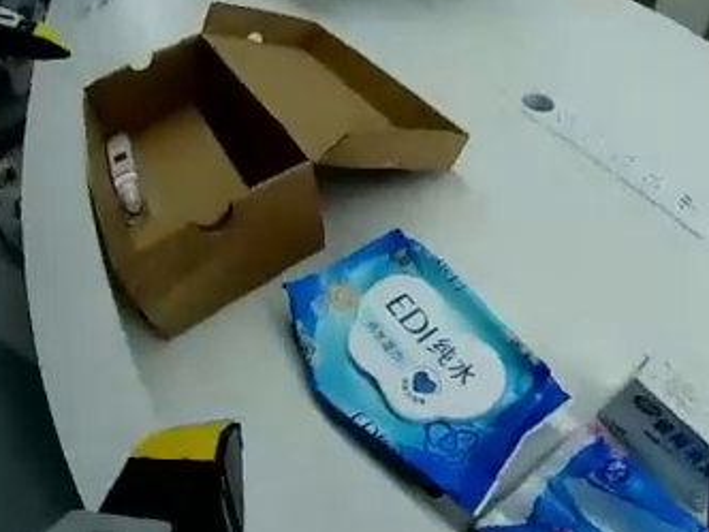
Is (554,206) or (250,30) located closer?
(554,206)

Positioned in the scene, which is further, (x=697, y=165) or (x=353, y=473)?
(x=697, y=165)

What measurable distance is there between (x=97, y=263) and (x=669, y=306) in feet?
1.671

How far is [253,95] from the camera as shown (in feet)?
1.176

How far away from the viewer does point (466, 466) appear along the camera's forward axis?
22.9cm

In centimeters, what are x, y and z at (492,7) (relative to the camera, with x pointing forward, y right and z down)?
(67.5, 22.2, -45.6)

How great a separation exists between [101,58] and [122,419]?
25.09 inches

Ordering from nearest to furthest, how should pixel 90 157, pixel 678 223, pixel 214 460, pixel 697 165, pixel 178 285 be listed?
pixel 214 460
pixel 178 285
pixel 90 157
pixel 678 223
pixel 697 165

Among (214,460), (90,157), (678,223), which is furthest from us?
(678,223)

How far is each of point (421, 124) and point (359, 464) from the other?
30.7 centimetres

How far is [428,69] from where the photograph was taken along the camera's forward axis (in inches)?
21.06

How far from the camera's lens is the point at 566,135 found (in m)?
0.446

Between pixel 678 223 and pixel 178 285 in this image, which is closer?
pixel 178 285

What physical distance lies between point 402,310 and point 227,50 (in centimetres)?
33.4

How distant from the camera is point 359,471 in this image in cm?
26.6

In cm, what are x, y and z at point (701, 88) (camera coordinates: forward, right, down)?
(51.6, 53.5, -27.9)

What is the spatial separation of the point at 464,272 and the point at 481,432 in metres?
0.142

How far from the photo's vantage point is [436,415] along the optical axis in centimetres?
25.2

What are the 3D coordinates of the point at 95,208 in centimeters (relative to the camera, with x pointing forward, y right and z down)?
(42.2, -28.1, -5.1)

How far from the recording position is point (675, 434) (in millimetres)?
203

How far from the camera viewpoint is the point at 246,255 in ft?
1.055

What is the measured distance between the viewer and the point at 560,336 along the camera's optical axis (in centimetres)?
30.6

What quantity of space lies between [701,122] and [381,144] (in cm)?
48.2
